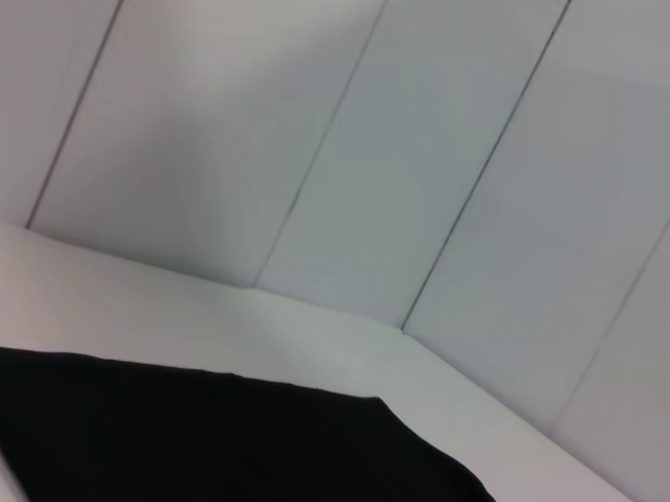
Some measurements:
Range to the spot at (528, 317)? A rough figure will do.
117 cm from the camera.

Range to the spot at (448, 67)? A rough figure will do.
117 cm from the camera.

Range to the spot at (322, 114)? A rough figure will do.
107 cm from the camera.

